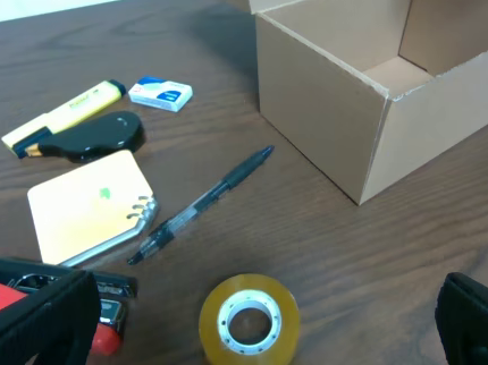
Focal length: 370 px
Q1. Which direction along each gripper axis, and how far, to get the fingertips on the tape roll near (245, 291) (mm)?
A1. left by 11, then down by 90, then forward by 88

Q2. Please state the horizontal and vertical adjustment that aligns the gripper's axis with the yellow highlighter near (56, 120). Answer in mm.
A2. left by 189, then down by 40

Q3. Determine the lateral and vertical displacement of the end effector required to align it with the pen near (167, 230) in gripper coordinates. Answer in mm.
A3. left by 68, then down by 84

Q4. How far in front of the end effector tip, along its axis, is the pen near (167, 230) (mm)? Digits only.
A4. 138

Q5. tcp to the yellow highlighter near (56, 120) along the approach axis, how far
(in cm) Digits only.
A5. 24.2

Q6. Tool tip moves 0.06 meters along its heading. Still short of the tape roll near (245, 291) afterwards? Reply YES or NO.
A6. YES.

